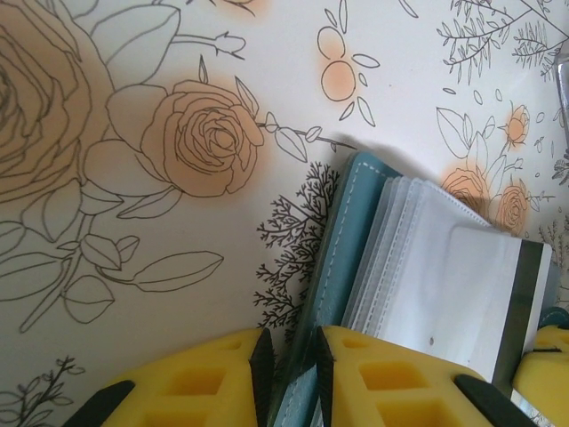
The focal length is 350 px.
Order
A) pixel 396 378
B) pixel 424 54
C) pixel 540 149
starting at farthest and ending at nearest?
pixel 540 149 > pixel 424 54 > pixel 396 378

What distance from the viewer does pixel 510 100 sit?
0.149 m

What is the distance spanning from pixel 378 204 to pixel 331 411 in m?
0.057

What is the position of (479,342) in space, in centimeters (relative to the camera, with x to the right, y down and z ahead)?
(6.7, 4.5, 12.0)

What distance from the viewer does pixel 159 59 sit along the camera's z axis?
0.073 m

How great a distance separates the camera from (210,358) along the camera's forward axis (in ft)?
0.234

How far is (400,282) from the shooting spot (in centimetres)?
9.6

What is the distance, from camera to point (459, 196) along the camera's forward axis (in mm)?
136

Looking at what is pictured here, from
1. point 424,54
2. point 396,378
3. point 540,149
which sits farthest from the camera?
point 540,149

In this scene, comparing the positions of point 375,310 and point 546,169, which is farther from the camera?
point 546,169

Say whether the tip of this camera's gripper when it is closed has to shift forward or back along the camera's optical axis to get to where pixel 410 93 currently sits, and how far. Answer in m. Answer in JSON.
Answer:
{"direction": "forward", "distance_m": 0.021}

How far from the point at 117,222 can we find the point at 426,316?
0.089 m

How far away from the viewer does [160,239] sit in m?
0.077

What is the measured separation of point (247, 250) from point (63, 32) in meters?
0.059

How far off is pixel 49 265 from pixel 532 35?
200 millimetres

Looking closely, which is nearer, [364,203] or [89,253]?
[89,253]

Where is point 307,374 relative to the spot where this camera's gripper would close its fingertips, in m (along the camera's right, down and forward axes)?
(0.004, 0.010, 0.002)

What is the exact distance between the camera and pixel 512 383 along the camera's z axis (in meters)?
0.132

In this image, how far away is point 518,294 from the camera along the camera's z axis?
12.7 cm

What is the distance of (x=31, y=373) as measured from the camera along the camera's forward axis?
0.066m

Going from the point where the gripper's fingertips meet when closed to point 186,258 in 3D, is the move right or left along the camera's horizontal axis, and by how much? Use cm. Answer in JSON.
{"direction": "left", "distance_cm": 2.5}

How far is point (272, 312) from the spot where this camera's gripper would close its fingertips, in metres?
0.010

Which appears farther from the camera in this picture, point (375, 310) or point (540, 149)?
point (540, 149)

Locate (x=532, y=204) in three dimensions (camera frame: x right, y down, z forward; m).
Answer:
(0.122, -0.005, 0.170)

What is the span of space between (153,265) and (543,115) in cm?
18.8

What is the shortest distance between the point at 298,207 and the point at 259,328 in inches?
1.31

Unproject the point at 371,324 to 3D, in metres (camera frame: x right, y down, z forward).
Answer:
(0.023, 0.030, 0.095)
